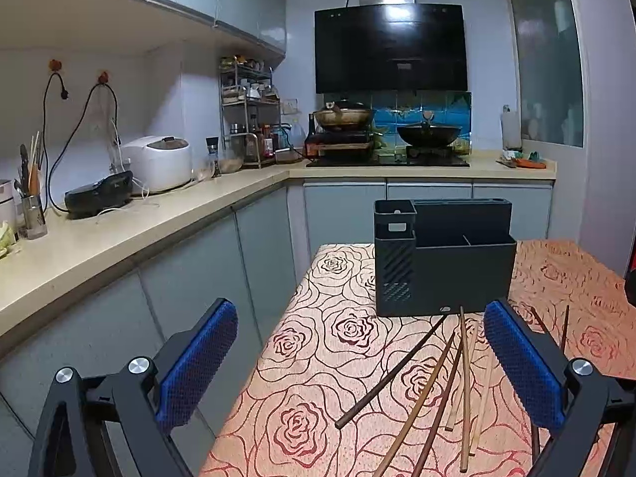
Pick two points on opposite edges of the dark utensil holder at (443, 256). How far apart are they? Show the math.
Real size ≈ 16.7 cm
Edge pixels: (444, 200), (446, 312)
Size in pixels = √((446 - 444)² + (312 - 200)²) = 112 px
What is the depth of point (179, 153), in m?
0.995
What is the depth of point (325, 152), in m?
1.650
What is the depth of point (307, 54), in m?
1.686
